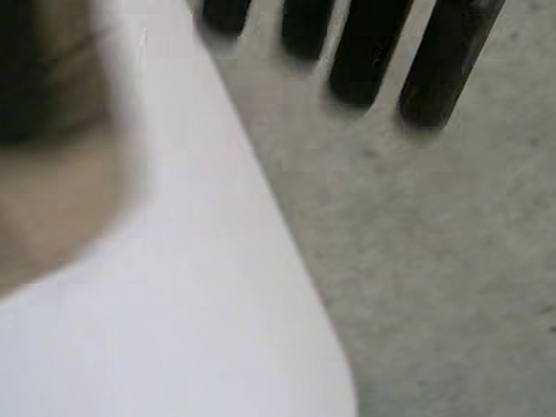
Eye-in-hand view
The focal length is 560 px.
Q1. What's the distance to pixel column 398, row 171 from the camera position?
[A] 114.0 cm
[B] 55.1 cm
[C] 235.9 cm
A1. [B]

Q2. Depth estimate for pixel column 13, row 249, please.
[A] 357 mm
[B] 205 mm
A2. [B]

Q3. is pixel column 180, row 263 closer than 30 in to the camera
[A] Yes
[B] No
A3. [A]

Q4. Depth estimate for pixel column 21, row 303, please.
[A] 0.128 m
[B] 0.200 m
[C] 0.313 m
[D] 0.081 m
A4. [B]

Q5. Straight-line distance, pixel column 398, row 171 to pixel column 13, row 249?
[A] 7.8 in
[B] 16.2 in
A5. [B]

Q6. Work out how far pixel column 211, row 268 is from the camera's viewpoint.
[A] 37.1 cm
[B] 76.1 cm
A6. [A]

